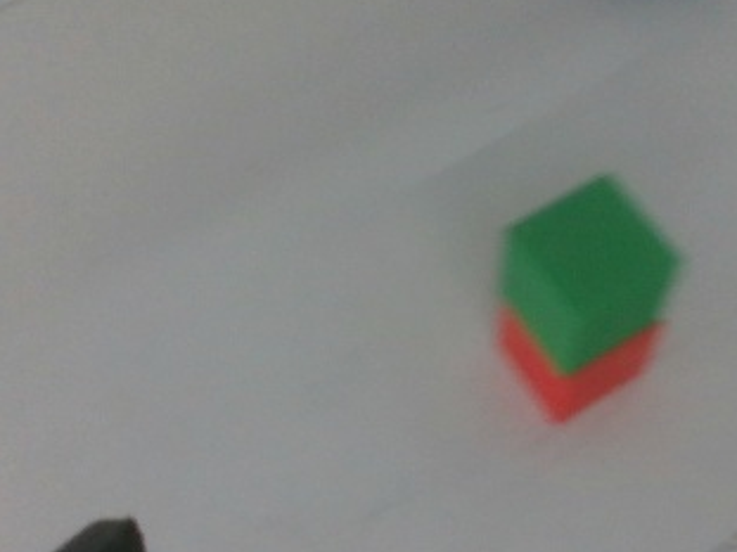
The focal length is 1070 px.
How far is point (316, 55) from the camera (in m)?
0.60
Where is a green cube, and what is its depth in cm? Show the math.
Position in the image: (591, 261)
Opposite edges: (520, 315), (652, 227)
Apparent size = sqrt((652 - 520)**2 + (315 - 227)**2) = 159 px
True size ~ 6.5 cm
Distance = focal length * true size / apparent size = 1070 * 6.5 / 159 = 43.7 cm
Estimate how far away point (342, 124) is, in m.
0.57
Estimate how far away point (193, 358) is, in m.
0.51
